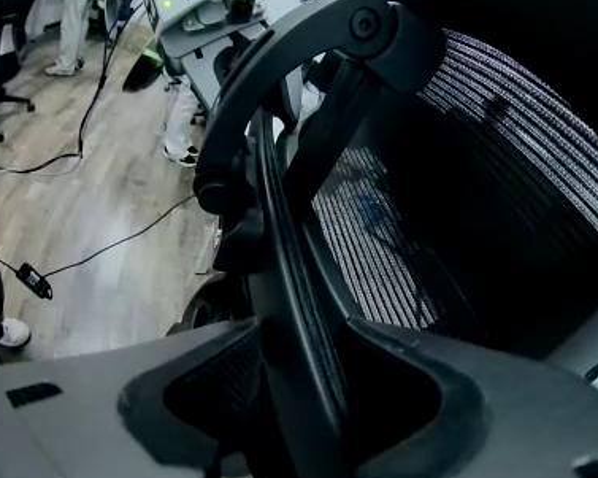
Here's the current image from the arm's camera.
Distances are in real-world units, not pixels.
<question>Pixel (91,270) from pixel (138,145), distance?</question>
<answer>964 mm</answer>
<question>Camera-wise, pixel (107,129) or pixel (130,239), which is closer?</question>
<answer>pixel (130,239)</answer>
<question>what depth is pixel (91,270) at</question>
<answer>875 mm</answer>
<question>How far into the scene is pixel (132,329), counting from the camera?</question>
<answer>868 mm</answer>
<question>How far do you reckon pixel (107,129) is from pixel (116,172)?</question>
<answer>445 mm</answer>
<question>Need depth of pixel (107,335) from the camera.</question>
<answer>793 mm</answer>
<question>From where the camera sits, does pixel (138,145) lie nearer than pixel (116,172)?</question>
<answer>no</answer>
